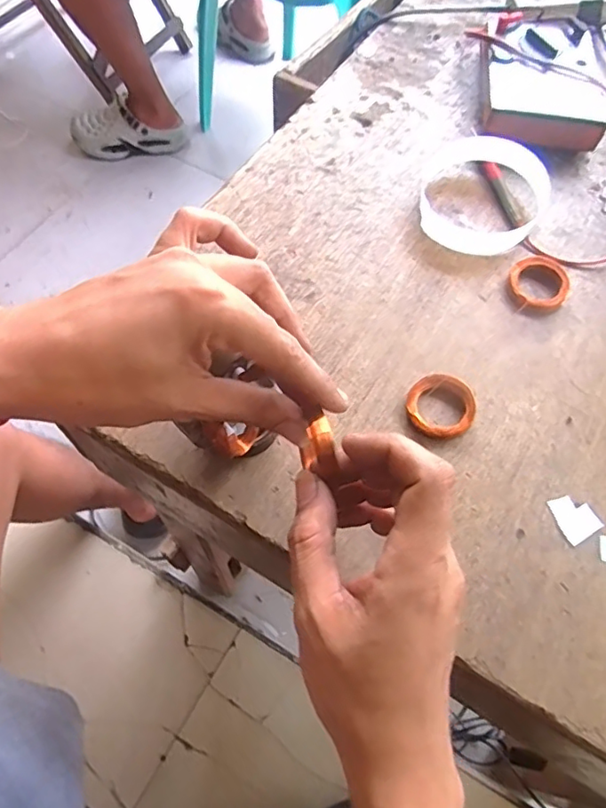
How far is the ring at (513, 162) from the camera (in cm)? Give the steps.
Opposite edges: (419, 196), (551, 196)
Real size ≈ 10.3 cm
Size in pixels = 551 - 419 = 132 px
Focal length ≈ 560 px
Depth = focal length * real size / size in pixels = 560 * 10.3 / 132 = 43.7 cm
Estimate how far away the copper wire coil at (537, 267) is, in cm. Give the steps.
Opposite edges: (507, 283), (570, 283)
Real size ≈ 4.7 cm
Size in pixels = 570 - 507 = 63 px
Depth = focal length * real size / size in pixels = 560 * 4.7 / 63 = 41.8 cm
